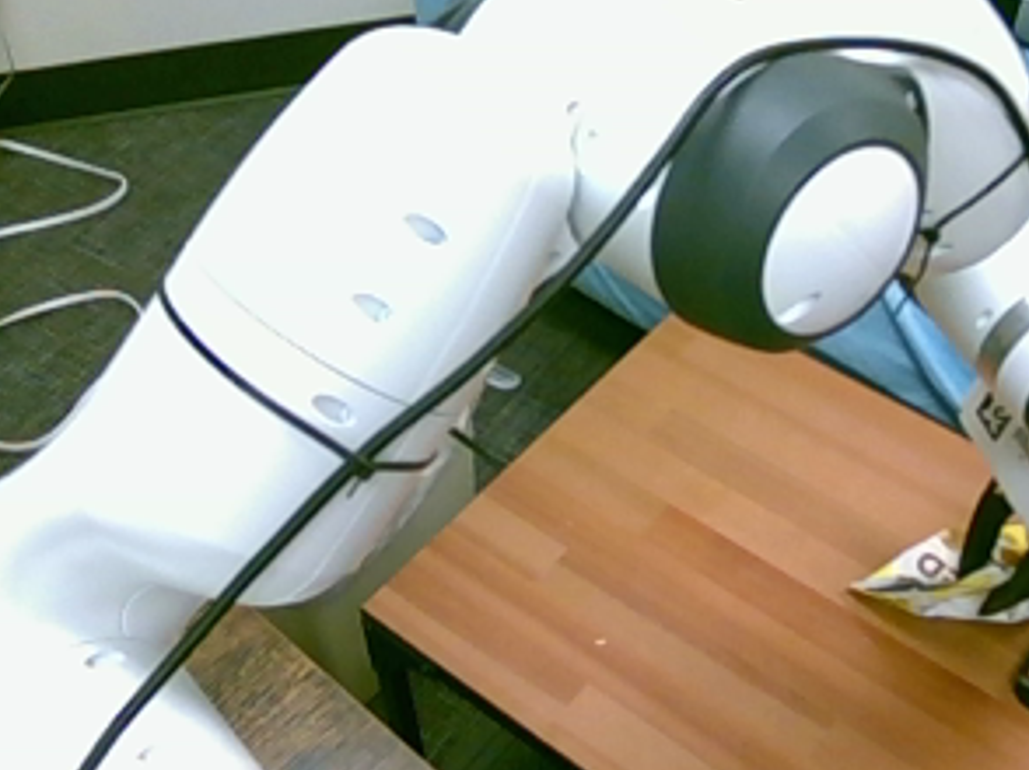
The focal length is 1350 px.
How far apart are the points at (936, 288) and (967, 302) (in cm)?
2.5
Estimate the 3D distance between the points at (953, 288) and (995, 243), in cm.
21.8
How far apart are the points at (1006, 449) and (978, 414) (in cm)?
4.1
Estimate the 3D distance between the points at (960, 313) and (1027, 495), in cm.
20.0
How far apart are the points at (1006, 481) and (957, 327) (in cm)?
20.1
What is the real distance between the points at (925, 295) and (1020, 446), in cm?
18.3
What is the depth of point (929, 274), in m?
0.621
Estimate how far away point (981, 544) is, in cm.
100.7
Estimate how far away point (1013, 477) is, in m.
0.957
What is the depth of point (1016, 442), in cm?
95.4
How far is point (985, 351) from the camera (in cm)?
79.4
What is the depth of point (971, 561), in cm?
102.0
